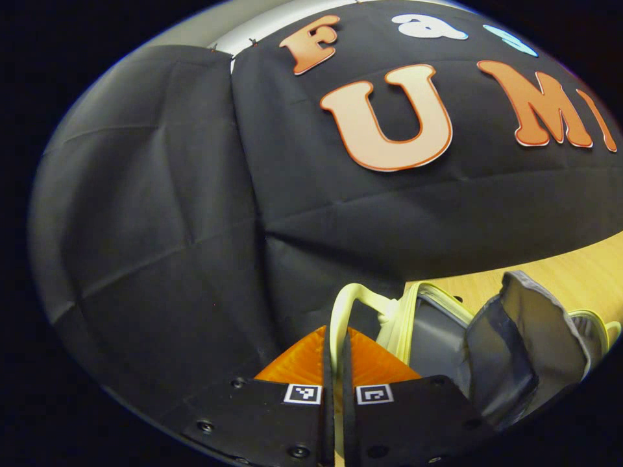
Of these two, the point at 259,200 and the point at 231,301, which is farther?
the point at 259,200

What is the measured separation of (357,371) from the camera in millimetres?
77

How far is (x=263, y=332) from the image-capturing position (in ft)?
1.93

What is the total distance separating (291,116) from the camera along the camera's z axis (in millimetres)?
572

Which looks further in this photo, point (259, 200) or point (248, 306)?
point (259, 200)

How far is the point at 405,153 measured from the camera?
459 millimetres

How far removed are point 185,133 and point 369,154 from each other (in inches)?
22.63

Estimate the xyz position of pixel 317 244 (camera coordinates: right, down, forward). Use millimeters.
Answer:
(18, 40, 682)

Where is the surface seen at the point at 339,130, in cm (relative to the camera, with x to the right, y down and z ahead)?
(7.3, -33.8, 52.9)

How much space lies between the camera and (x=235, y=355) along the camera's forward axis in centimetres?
47.8

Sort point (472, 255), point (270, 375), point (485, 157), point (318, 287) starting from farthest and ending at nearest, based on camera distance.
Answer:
point (318, 287) > point (472, 255) > point (485, 157) > point (270, 375)

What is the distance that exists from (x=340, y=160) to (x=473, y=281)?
57.7cm

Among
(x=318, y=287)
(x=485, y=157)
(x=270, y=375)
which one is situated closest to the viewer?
(x=270, y=375)

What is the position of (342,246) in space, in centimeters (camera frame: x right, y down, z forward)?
(10.0, 4.6, 65.4)

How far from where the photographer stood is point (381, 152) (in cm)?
49.2

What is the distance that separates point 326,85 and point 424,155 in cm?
38.6

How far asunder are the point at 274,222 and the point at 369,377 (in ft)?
2.18

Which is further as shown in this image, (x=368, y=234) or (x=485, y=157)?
(x=368, y=234)

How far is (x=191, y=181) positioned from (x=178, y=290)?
0.34 metres

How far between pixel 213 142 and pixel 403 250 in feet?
2.37

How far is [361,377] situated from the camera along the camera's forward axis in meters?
0.07

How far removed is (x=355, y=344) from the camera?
0.11 m

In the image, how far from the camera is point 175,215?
0.47m
